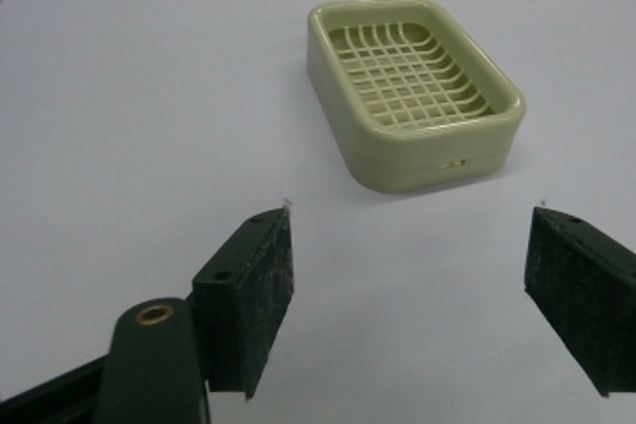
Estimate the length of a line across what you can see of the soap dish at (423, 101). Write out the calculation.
True size ≈ 9.1 cm
Edge pixels: (323, 107), (497, 68)
Apparent size = √((497 - 323)² + (107 - 68)²) = 178 px
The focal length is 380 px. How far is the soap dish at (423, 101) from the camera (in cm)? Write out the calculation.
Distance from the camera = focal length × true size / apparent size = 380 × 9.1 / 178 = 19.4 cm
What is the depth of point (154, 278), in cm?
14.3
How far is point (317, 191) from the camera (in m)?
0.176
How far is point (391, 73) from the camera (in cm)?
21.5
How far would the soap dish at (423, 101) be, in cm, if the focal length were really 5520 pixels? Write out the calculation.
Distance from the camera = focal length × true size / apparent size = 5520 × 9.1 / 178 = 282.2 cm
